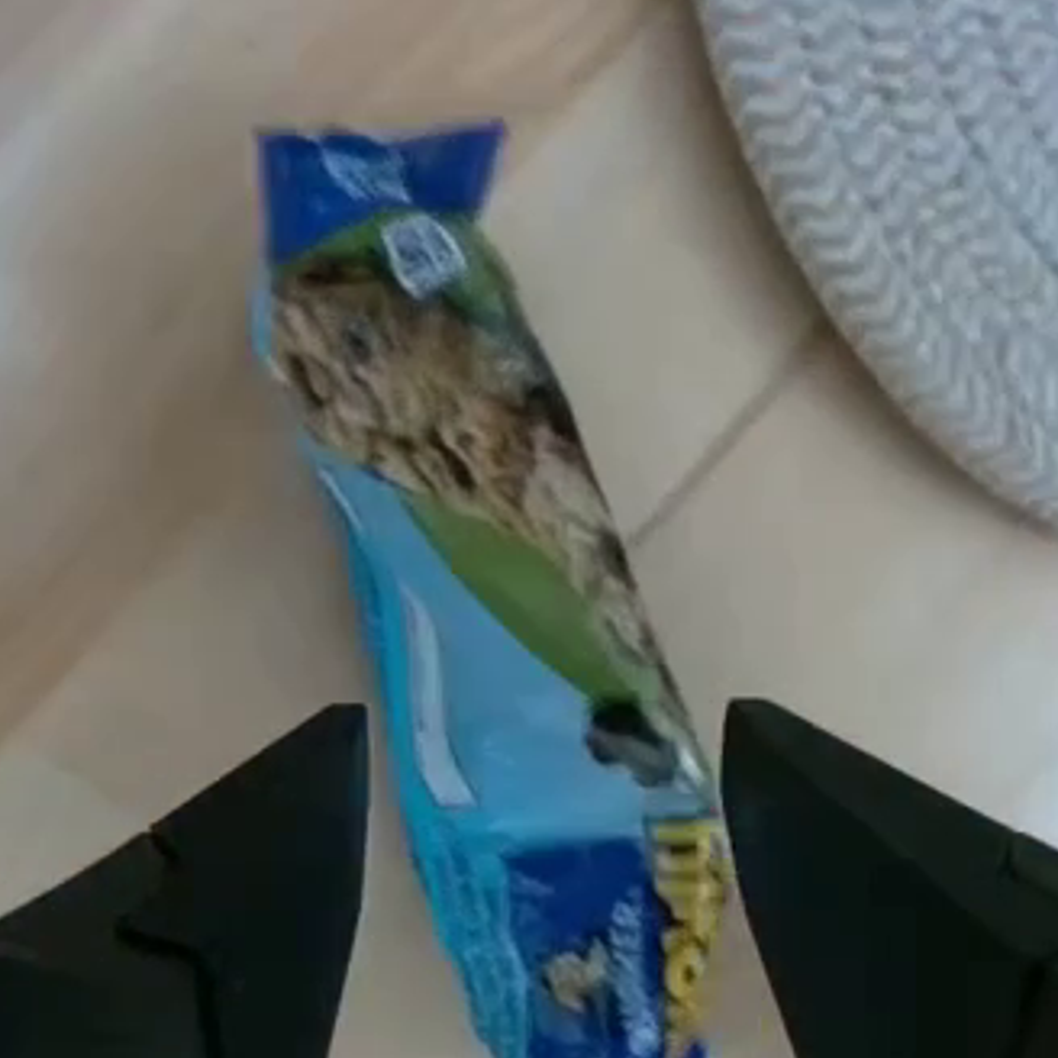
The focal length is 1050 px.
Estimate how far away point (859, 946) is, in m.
0.077
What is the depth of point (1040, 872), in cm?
6.8
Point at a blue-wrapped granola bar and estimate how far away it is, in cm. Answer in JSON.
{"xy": [501, 595], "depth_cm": 11.8}
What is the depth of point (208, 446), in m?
0.129
